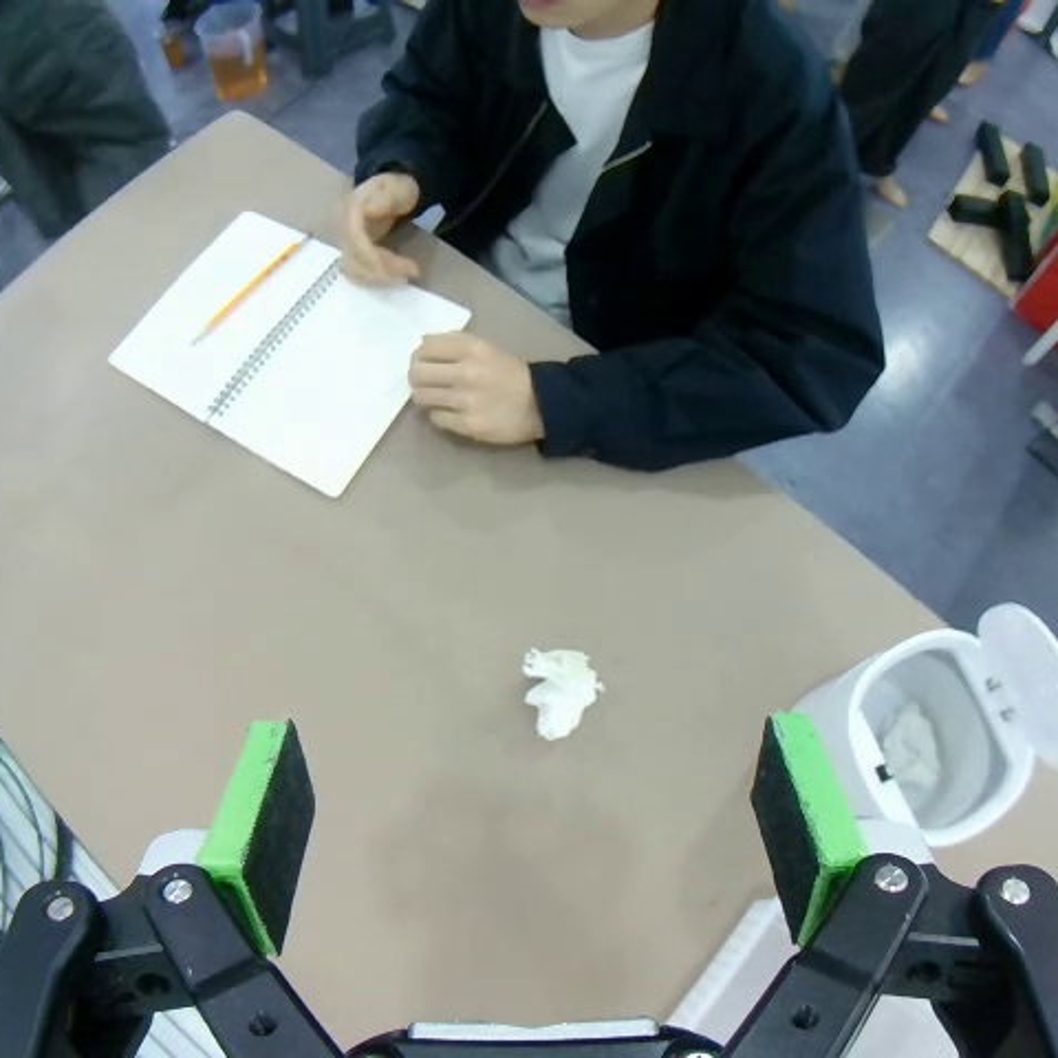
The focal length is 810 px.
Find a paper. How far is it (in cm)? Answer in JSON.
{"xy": [569, 688], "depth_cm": 58.0}
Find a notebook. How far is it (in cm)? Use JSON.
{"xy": [300, 375], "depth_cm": 65.3}
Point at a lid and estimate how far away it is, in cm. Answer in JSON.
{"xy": [1039, 688], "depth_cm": 44.0}
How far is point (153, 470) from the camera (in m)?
0.607
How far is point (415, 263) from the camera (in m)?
0.667
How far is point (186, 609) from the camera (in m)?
0.573
